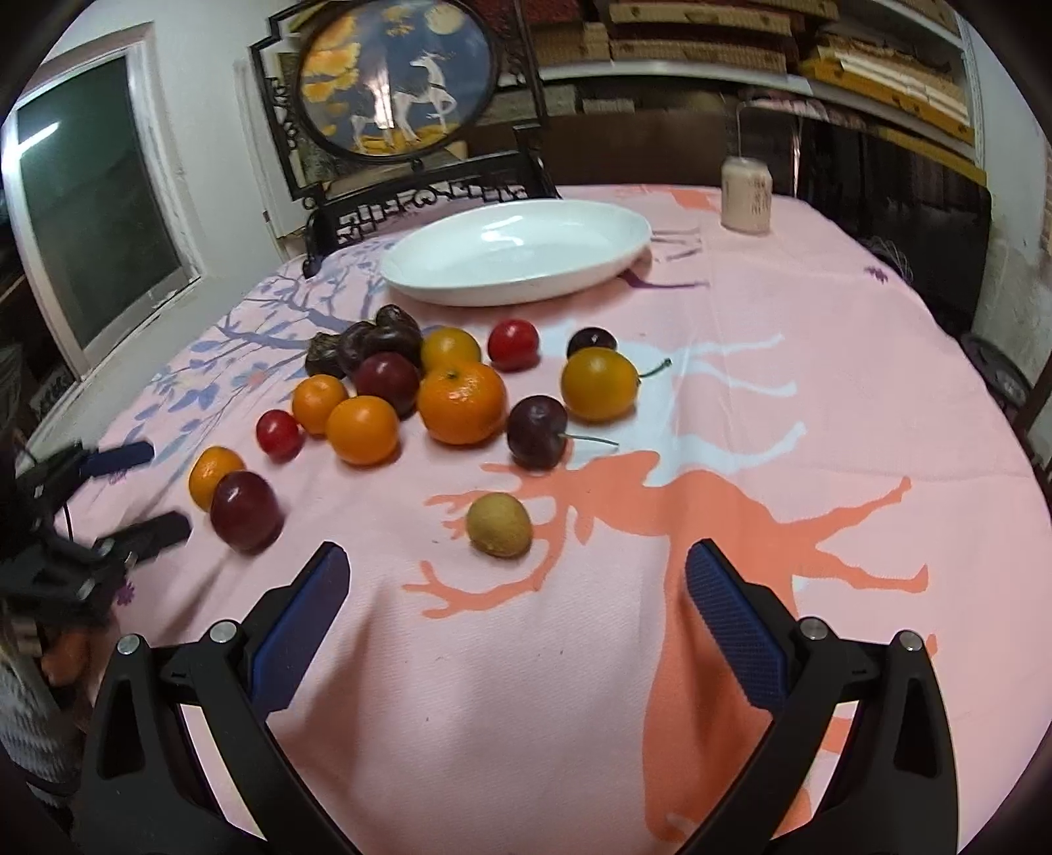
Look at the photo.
check: width of the small yellow-green round fruit at (498, 521) < 1 cm?
=> no
Estimate depth: the can. (Unit: cm)
=> 34.4 cm
